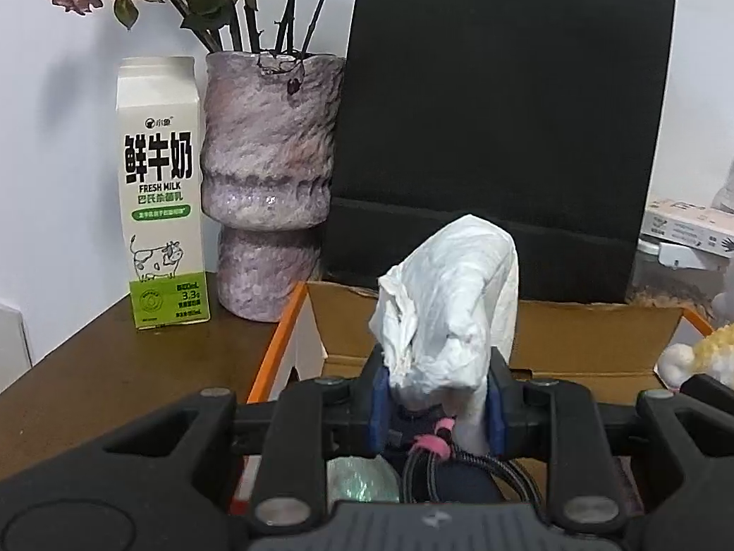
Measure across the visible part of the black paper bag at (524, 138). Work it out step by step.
True size ≈ 25.0 cm
Edge pixels: (338, 114), (653, 156)
Size in pixels = √((653 − 338)² + (156 − 114)²) = 318 px
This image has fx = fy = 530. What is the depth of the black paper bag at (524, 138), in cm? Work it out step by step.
Depth = focal length × true size ÷ size in pixels = 530 × 25.0 ÷ 318 = 41.7 cm
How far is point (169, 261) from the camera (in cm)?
41.0
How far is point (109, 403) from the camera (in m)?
0.311
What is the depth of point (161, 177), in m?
0.387
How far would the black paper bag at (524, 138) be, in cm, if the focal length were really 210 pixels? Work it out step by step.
Depth = focal length × true size ÷ size in pixels = 210 × 25.0 ÷ 318 = 16.5 cm
